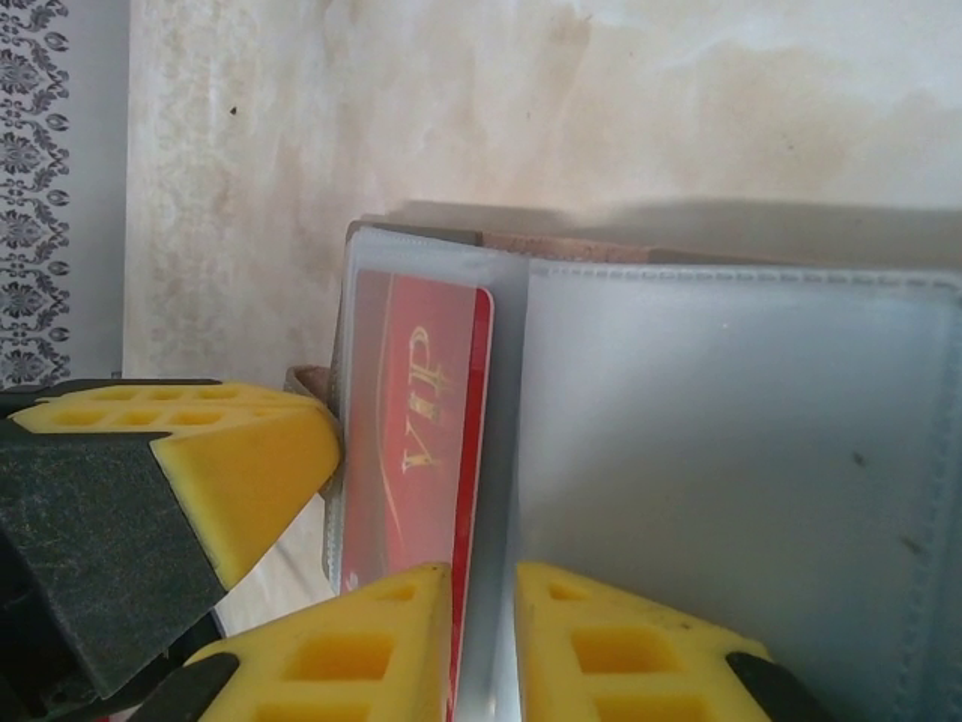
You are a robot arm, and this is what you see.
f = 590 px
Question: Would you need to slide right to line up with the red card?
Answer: no

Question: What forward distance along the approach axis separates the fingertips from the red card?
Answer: 4.6 centimeters

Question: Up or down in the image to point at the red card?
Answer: up

